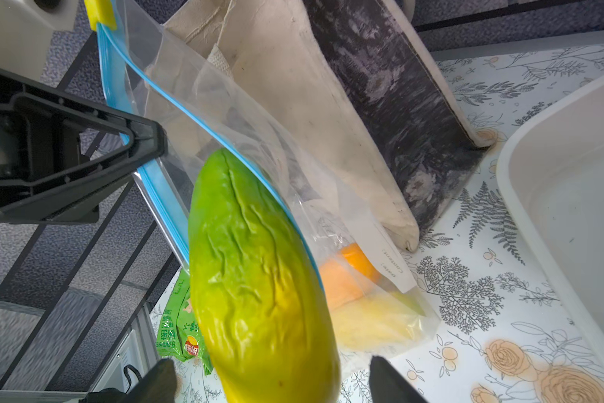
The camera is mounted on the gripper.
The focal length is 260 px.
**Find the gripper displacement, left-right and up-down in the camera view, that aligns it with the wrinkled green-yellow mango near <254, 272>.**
0.6 cm left, 3.0 cm up

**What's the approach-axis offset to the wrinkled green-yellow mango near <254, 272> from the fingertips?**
~1.6 cm

